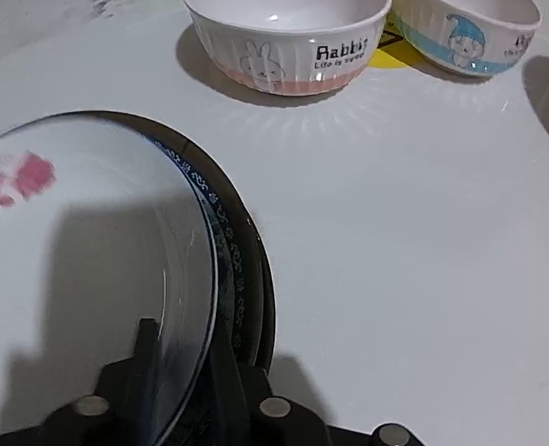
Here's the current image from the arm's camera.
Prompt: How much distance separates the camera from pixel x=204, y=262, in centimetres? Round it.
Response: Its depth is about 13 cm.

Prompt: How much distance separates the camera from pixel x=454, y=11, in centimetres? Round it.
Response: Its depth is about 18 cm.

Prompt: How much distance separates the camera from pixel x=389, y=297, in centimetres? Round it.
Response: Its depth is about 16 cm.

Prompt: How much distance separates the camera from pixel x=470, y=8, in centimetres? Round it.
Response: Its depth is about 25 cm.

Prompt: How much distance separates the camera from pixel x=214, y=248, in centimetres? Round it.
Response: Its depth is about 13 cm.

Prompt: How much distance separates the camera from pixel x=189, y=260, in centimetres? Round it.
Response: Its depth is about 13 cm.

